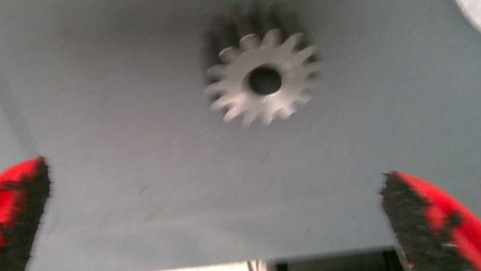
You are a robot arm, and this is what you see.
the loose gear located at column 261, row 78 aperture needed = 37 mm
